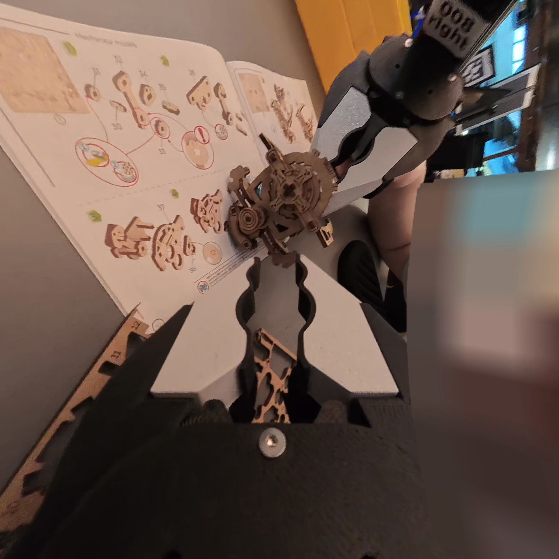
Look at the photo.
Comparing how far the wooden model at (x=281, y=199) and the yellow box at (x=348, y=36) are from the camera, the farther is the yellow box.
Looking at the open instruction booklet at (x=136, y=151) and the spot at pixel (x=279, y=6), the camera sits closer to the open instruction booklet at (x=136, y=151).
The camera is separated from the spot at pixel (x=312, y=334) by 0.081m.
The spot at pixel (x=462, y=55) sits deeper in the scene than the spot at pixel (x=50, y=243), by 0.075m.
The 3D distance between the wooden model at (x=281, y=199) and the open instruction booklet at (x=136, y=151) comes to 0.077m.
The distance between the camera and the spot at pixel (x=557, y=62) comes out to 3.792m.
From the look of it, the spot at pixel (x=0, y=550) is 0.074m from the camera.
